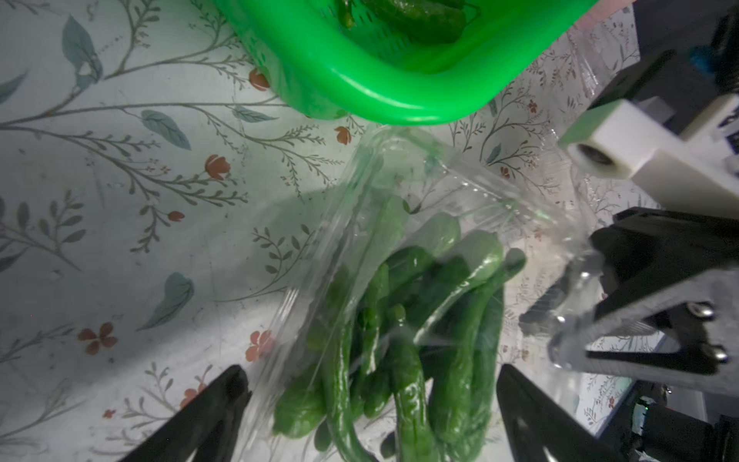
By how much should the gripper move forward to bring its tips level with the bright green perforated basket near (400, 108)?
2.2 cm.
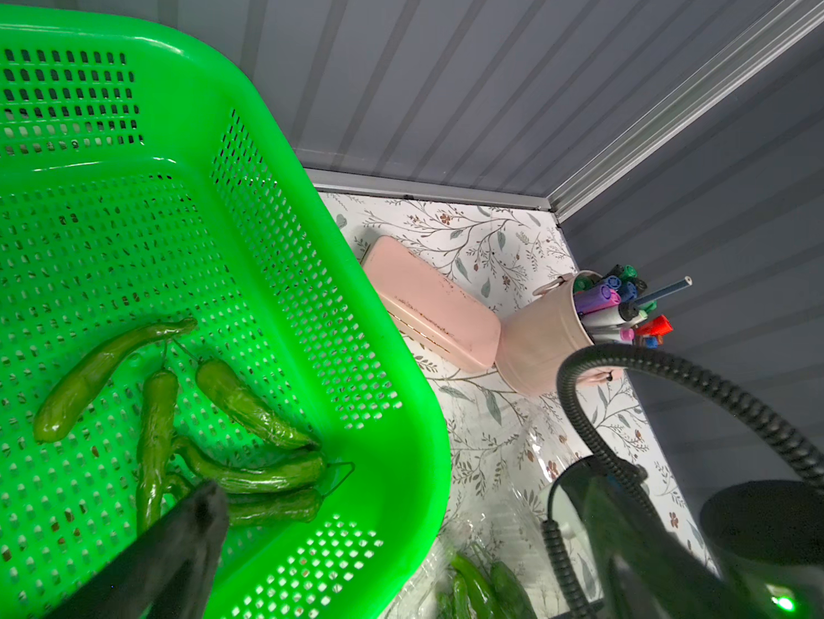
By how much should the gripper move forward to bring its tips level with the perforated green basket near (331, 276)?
17.4 cm.
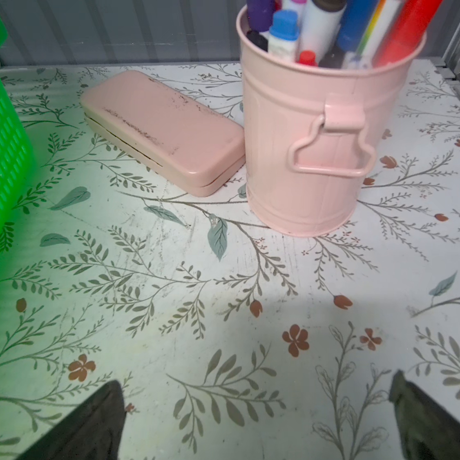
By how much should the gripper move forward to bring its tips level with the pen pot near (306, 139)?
8.8 cm.
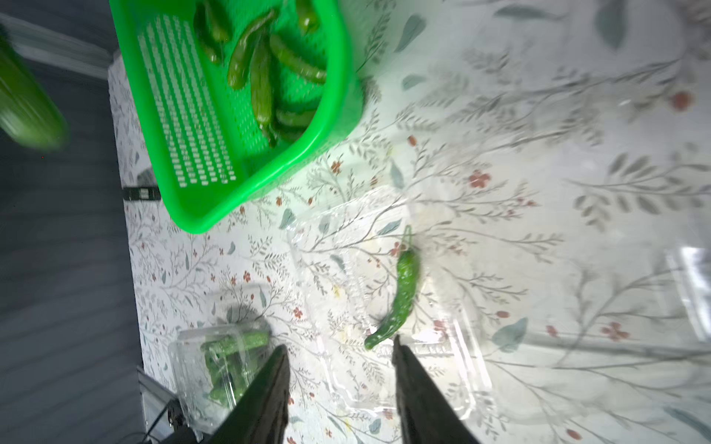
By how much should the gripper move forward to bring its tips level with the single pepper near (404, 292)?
11.0 cm.
